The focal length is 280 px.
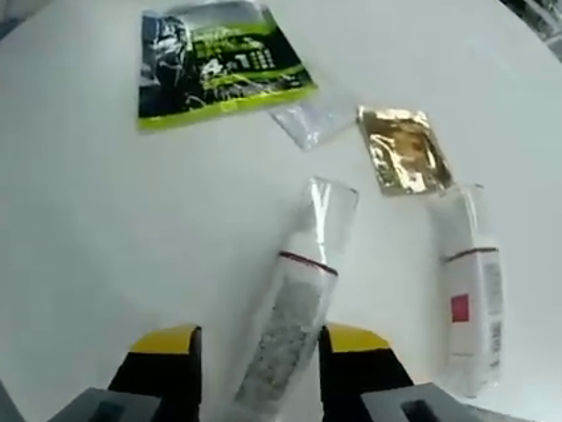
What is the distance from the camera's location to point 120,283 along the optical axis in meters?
0.125

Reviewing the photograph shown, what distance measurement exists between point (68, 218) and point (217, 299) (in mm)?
103

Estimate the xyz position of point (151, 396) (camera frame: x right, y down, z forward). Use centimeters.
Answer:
(-3.6, 5.4, 6.2)

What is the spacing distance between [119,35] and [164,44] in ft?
0.205

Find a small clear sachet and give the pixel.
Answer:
(312, 123)

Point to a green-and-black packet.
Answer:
[218,58]

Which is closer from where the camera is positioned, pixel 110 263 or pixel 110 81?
pixel 110 263

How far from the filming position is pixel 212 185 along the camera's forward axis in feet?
0.491

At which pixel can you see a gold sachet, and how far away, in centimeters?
[403, 148], 17.3 centimeters

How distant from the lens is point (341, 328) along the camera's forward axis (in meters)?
0.101

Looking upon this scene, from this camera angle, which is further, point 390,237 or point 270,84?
point 270,84

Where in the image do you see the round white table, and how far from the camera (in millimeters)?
[68, 218], 132 millimeters

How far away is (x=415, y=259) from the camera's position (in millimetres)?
148

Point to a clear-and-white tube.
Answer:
(298, 289)

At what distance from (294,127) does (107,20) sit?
0.240 metres

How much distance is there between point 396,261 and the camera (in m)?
0.147

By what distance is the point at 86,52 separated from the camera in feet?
0.595

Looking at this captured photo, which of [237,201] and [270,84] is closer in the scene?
[237,201]

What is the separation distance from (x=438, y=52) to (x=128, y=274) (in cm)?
33.8

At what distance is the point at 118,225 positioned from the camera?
0.135m

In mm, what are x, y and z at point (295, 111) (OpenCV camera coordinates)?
(10, -64, 173)

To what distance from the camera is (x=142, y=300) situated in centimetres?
12.4
